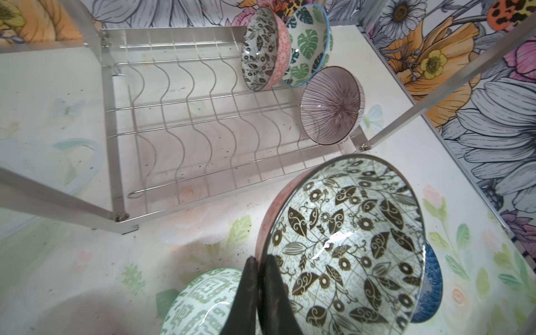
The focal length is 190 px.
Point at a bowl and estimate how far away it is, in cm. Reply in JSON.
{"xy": [332, 105], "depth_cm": 33.3}
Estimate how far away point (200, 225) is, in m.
0.277
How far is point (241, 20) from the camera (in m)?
0.473
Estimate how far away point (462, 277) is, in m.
0.330
